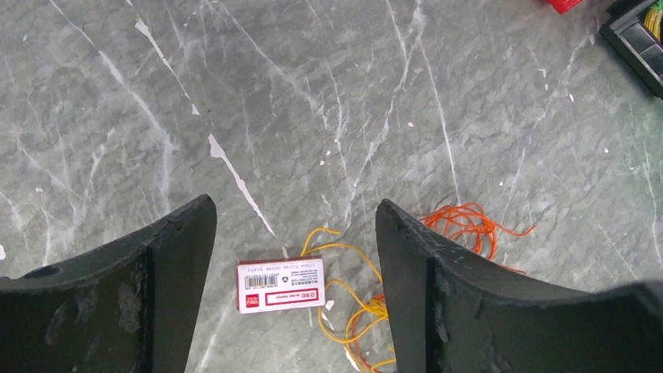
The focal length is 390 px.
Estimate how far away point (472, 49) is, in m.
0.389
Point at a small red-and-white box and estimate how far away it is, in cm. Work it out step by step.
Pixel: (281, 283)
Opposite edges: (237, 287), (325, 282)
Size in the image = sqrt((325 - 237)**2 + (287 - 282)**2) = 88 px
Physical size ~ 7.0 cm
Depth = focal length * physical size / size in the image = 390 * 7.0 / 88 = 31.0 cm
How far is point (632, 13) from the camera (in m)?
0.376
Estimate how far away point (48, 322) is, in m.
0.054
